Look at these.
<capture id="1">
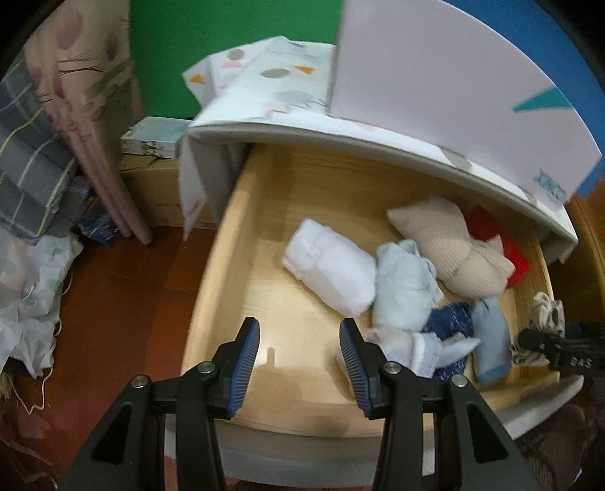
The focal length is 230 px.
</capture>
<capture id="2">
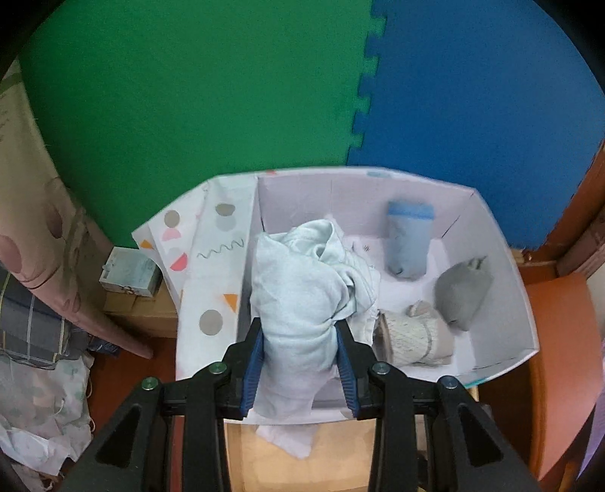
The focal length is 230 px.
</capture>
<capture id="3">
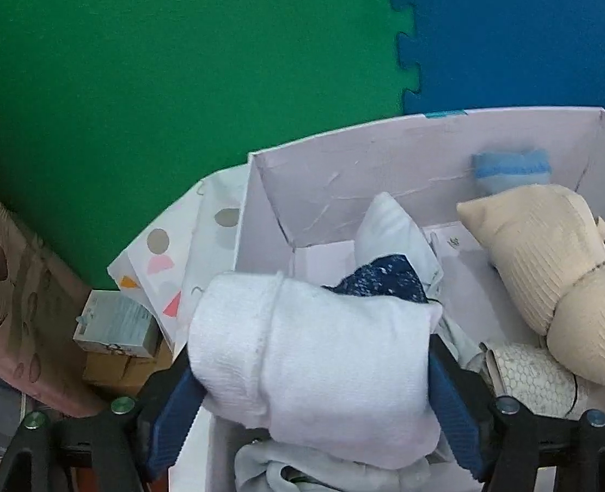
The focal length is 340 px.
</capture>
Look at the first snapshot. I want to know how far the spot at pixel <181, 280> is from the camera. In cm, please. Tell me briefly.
About 54.7 centimetres from the camera.
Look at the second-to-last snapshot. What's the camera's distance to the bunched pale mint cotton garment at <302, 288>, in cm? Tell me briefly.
It's about 10.3 centimetres away.
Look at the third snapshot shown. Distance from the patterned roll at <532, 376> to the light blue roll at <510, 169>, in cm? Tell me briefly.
Looks like 14.2 centimetres.
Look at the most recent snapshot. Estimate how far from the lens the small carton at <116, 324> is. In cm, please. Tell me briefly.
I'd estimate 54.9 centimetres.
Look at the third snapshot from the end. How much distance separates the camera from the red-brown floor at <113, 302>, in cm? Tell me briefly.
About 49.8 centimetres.
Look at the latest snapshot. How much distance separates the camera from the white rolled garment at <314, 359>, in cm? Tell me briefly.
The depth is 9.6 centimetres.
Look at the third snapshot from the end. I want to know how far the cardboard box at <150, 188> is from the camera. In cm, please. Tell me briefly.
46.6 centimetres from the camera.
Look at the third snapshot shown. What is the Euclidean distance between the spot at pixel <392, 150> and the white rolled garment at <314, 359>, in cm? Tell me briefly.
roughly 17.5 centimetres
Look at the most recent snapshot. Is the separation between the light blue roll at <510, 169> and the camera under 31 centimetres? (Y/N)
Y.
